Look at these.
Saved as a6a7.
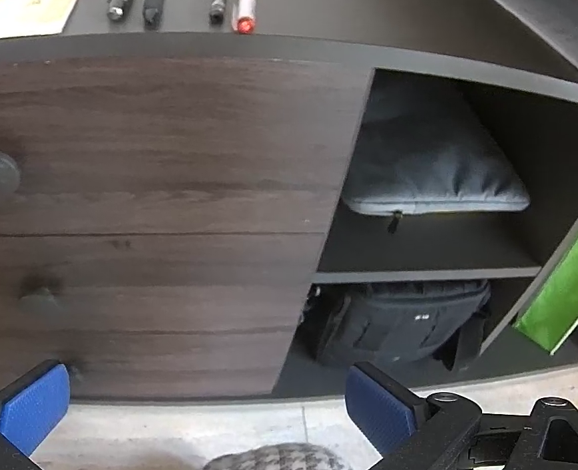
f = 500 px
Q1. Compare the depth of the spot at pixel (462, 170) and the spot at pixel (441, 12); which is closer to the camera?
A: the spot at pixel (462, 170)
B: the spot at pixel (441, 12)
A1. B

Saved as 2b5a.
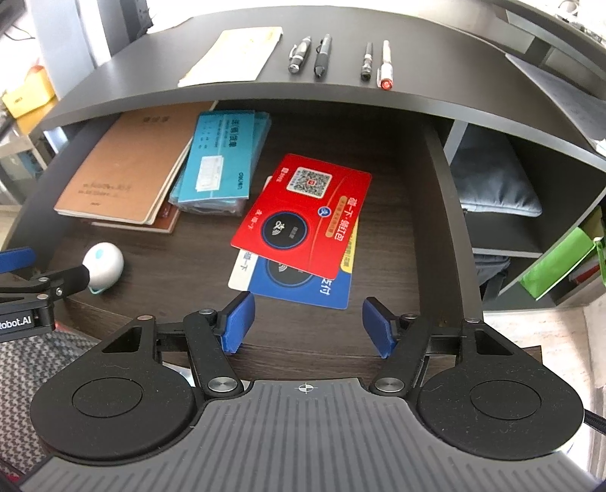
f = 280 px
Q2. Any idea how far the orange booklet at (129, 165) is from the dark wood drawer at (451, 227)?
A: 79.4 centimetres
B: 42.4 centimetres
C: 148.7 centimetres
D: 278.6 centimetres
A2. B

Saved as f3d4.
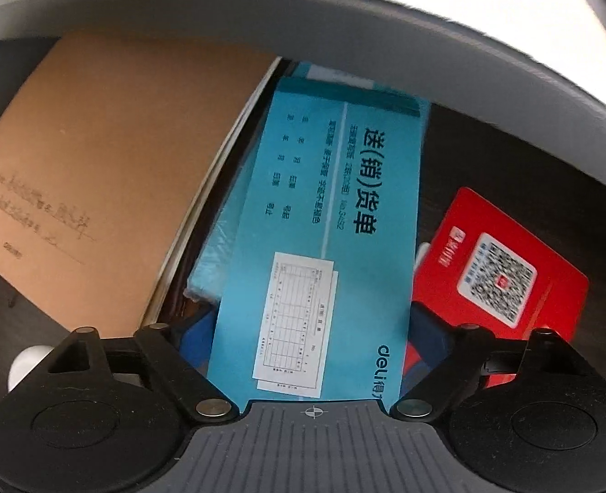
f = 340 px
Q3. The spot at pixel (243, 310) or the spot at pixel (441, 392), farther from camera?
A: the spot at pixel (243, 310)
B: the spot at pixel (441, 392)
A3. A

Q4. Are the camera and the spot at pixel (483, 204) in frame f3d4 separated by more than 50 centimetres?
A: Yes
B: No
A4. B

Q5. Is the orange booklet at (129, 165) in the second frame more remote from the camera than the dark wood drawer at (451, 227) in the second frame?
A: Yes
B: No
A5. A

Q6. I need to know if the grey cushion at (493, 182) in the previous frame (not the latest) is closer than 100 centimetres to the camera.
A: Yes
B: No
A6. A

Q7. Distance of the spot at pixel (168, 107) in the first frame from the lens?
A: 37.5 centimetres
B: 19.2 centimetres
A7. A

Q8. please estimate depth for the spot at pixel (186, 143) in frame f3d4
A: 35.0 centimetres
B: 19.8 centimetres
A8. B

